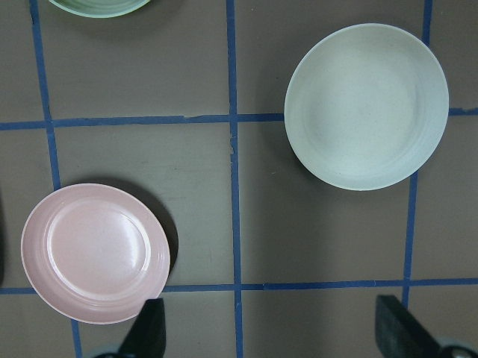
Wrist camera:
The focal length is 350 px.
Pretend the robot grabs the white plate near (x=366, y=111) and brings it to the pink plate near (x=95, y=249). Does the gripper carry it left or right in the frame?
left
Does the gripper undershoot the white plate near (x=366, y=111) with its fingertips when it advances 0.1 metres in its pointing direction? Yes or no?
yes
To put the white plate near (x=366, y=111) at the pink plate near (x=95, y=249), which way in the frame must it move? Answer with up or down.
down
